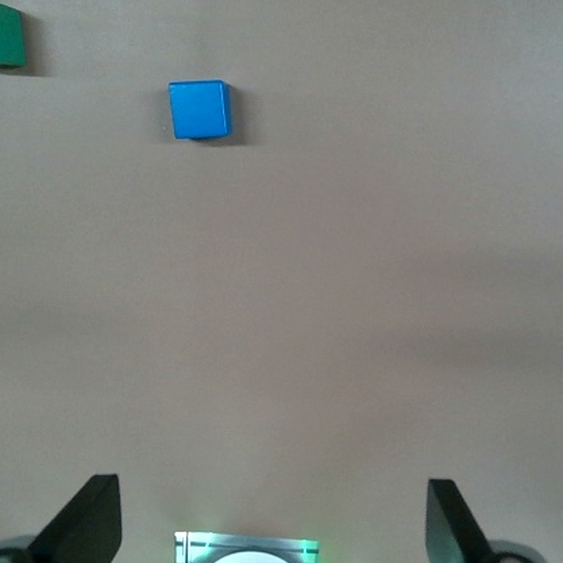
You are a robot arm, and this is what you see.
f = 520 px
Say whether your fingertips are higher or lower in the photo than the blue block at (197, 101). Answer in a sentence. In the photo, the fingertips appear lower than the blue block at (197, 101).
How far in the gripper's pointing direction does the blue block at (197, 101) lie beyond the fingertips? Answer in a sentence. The blue block at (197, 101) lies ahead of the gripper tips, along the gripper axis, by 341 mm.
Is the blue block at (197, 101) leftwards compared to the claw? yes
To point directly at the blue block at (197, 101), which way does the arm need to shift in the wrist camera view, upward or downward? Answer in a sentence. From the wrist cam's viewpoint, getting the tool on the blue block at (197, 101) means going up.
